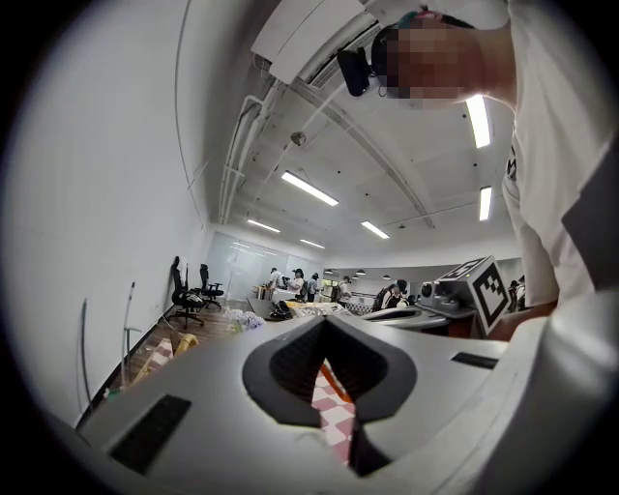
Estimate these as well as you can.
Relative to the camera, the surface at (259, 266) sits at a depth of 4.952 metres.
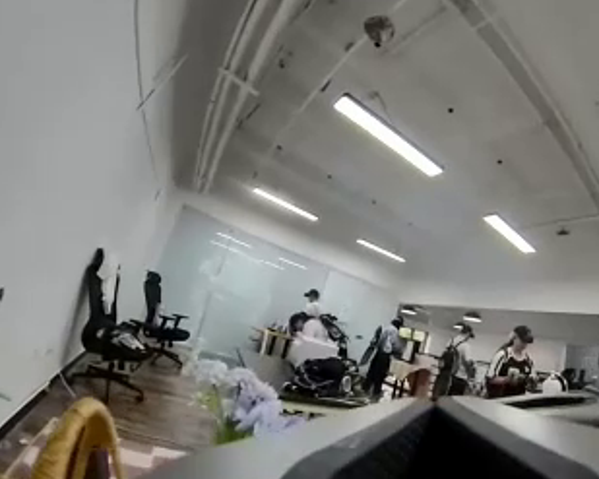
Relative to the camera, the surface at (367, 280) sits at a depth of 5.745 metres.
